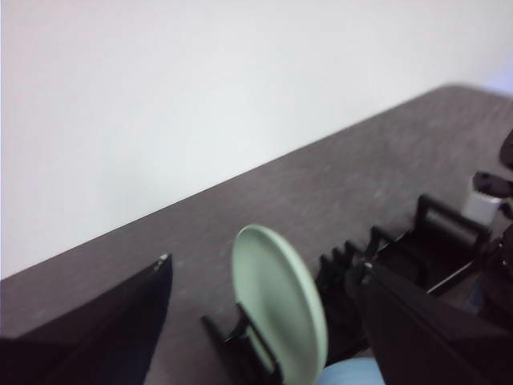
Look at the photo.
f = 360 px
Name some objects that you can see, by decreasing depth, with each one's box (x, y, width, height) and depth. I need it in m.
- black dish rack: [316, 195, 175, 169], 0.579 m
- light green plate: [232, 225, 95, 160], 0.467 m

